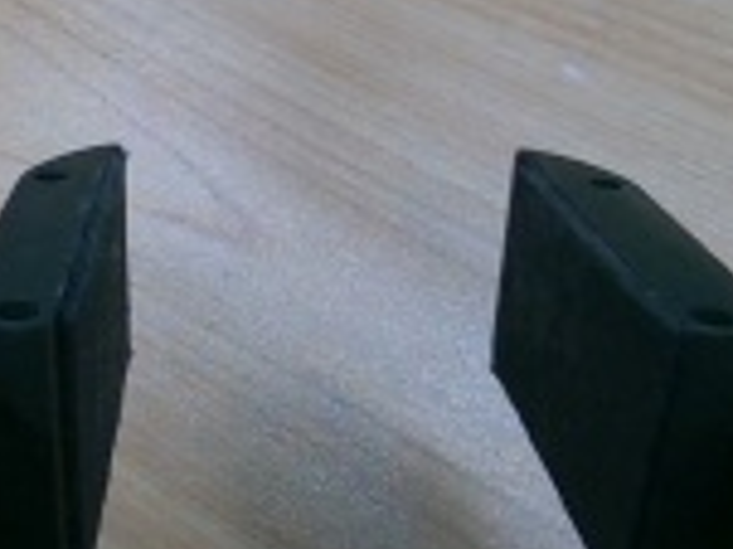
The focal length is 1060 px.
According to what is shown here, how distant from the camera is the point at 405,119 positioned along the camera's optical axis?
0.150m

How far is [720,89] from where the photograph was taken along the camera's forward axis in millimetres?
155

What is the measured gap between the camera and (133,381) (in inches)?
5.11

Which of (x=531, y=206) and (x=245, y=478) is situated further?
(x=245, y=478)

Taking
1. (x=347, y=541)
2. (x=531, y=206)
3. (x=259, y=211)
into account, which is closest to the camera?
(x=531, y=206)

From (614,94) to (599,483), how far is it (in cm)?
8.1

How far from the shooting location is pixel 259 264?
0.138 metres

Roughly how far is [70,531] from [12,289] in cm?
1.8

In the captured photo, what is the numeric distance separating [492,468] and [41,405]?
6.7 centimetres

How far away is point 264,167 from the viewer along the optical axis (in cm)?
14.6

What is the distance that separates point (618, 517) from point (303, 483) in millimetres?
50

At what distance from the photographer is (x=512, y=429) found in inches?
5.10

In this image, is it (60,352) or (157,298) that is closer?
(60,352)

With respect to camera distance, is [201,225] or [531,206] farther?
[201,225]

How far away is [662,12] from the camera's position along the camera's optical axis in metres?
0.161

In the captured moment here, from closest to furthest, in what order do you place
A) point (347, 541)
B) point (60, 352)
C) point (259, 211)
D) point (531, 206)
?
point (60, 352)
point (531, 206)
point (347, 541)
point (259, 211)

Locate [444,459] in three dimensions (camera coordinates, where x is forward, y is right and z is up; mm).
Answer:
(127, 9, -21)

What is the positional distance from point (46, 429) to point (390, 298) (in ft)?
0.227

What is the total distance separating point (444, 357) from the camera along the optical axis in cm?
13.4

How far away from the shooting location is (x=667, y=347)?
75 mm

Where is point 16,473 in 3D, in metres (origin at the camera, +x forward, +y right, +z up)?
(0.074, -0.025, -0.014)

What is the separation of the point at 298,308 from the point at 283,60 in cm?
4.1

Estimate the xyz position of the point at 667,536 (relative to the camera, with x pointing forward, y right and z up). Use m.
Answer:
(0.081, 0.021, -0.019)
